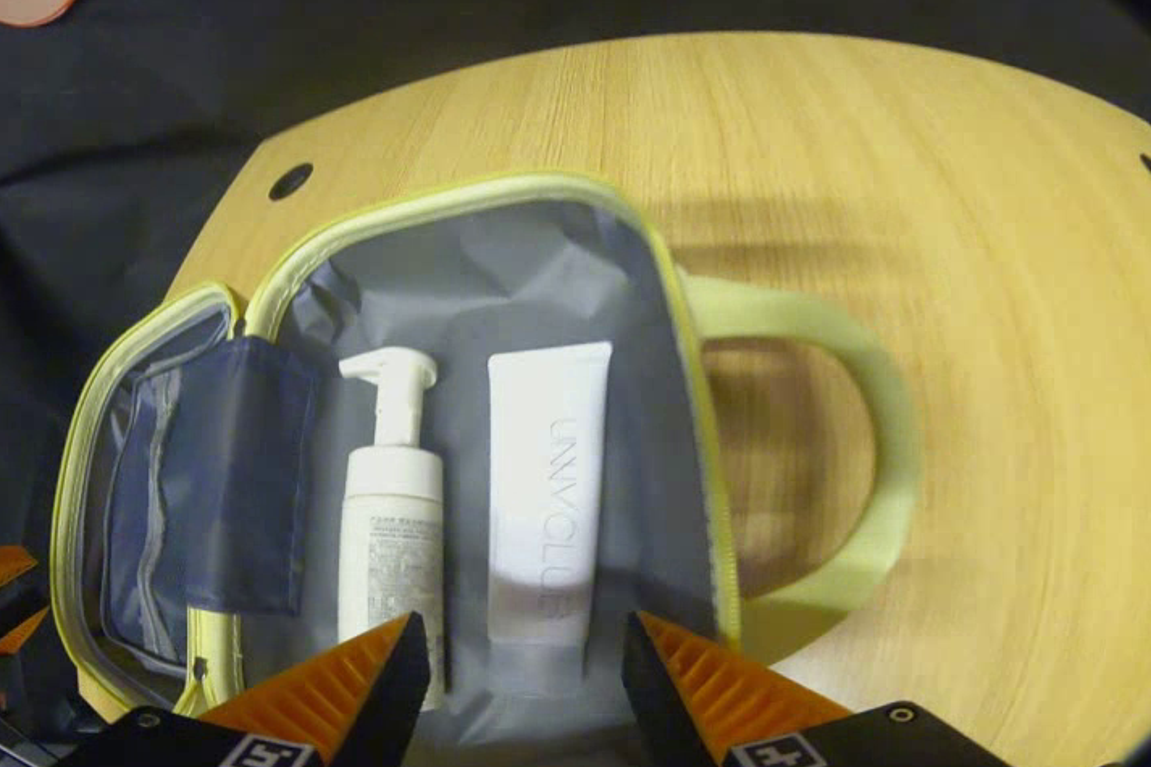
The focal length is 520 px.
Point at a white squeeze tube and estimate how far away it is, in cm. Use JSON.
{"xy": [551, 517], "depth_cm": 20.6}
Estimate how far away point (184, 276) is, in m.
0.44
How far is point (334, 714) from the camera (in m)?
0.09
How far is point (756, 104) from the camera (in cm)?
26.1
